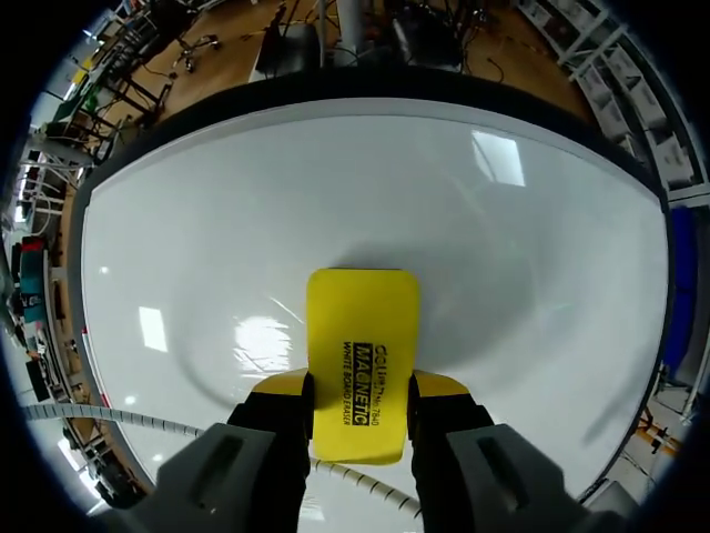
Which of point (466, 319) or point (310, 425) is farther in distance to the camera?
point (466, 319)

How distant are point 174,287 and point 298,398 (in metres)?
0.13

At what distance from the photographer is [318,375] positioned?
0.09 meters

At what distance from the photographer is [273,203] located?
127 mm

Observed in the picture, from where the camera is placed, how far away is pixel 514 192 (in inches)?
4.71

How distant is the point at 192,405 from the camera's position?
134mm

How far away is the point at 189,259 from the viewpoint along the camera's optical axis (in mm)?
131

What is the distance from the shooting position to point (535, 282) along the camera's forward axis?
120 mm

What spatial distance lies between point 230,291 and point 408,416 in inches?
4.82

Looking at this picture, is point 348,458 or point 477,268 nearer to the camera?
point 348,458

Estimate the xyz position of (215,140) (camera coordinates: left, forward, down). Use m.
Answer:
(0.108, 0.129, -0.098)

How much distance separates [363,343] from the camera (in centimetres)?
9.2

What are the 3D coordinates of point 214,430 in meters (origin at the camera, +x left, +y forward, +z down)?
(0.043, 0.047, 0.047)

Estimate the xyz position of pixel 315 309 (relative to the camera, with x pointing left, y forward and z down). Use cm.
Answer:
(1.9, 9.4, 1.5)

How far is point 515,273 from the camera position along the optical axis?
121 mm

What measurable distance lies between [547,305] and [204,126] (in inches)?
11.38

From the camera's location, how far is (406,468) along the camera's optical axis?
0.418 ft

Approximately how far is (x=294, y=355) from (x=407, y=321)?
75mm

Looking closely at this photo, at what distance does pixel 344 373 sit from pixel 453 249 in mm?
86

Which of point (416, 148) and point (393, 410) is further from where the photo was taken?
point (416, 148)

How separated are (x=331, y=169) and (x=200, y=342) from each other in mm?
146
